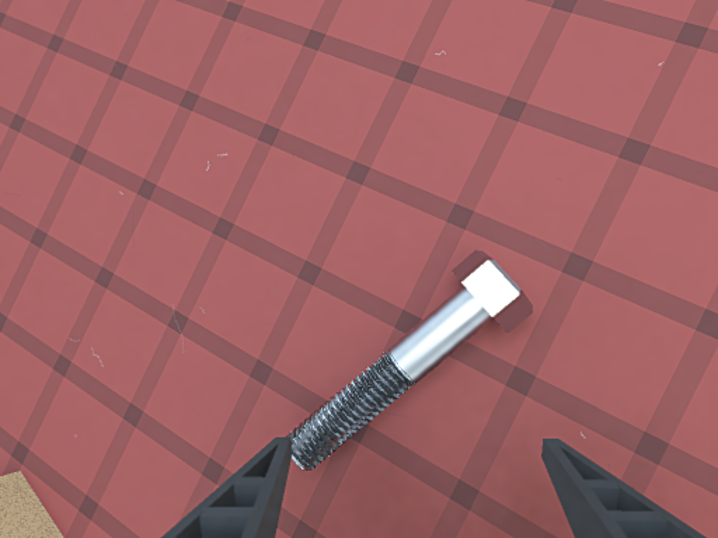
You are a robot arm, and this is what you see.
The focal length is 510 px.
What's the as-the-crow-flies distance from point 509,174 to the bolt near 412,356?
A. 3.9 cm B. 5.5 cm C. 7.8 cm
C.
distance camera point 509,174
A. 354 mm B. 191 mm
B.
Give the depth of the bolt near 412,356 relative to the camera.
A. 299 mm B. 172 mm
B.
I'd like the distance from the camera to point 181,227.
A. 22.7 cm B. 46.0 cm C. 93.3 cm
A.
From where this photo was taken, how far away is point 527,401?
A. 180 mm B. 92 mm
A.
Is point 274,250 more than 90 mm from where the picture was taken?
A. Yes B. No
A.
